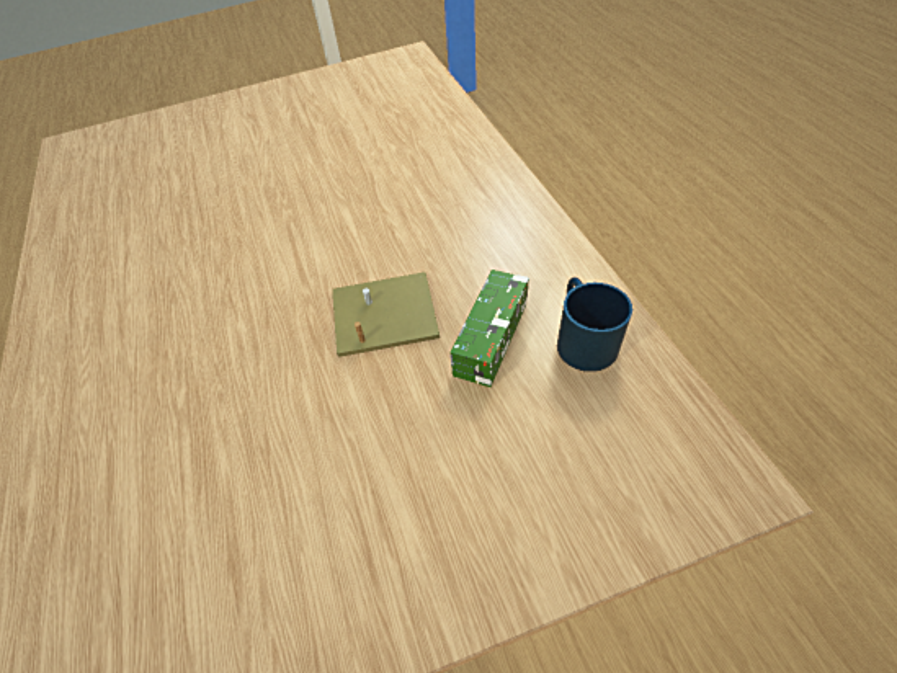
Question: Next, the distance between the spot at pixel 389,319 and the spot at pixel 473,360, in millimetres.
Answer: 165

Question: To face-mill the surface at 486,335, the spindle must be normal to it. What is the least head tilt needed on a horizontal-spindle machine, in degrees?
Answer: 90

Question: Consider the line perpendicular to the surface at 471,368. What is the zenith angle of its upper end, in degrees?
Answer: 90

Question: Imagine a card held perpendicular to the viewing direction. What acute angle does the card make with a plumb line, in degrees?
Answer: 50

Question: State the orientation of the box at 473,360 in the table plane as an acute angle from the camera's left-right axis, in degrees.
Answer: 68

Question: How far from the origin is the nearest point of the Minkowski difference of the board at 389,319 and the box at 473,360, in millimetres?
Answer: 40

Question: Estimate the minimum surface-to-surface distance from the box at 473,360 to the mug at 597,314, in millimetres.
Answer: 51

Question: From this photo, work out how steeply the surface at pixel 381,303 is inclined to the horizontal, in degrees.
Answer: 0

